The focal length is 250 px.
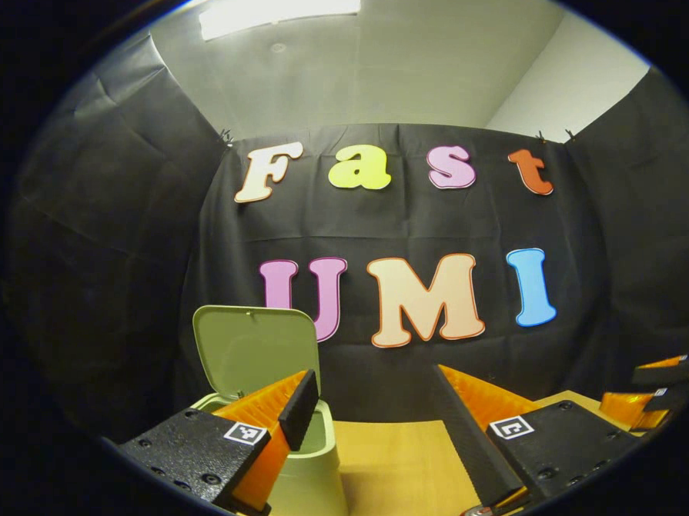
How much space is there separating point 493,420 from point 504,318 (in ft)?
2.33

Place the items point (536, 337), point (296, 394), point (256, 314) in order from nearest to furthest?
point (296, 394) → point (256, 314) → point (536, 337)

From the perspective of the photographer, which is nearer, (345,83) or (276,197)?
(276,197)

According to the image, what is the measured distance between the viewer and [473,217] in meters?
0.73

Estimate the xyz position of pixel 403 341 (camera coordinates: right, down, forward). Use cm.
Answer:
(16.6, 27.9, 66.4)

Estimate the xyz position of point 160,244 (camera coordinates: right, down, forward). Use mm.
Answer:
(-625, -52, 658)

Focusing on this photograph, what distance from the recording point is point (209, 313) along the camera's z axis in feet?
1.09

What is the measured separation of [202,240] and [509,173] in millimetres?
1233

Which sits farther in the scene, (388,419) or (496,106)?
(496,106)

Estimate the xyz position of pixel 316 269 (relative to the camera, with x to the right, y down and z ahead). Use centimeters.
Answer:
(-8.6, 4.0, 75.7)

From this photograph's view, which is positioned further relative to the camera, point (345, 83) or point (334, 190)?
point (345, 83)

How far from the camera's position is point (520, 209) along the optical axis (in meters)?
0.69

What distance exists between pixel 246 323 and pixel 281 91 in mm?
2122

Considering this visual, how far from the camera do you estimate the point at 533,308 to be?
0.59m

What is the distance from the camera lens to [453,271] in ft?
2.26

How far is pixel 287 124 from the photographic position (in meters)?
1.98

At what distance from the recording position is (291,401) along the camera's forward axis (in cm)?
10.9

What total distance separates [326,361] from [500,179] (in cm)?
94.4

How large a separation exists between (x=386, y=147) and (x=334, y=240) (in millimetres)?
484

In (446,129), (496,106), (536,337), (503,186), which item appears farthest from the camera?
(496,106)

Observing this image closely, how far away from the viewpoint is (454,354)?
2.076 ft

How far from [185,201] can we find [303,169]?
47.9 centimetres

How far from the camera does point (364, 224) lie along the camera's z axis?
2.566ft
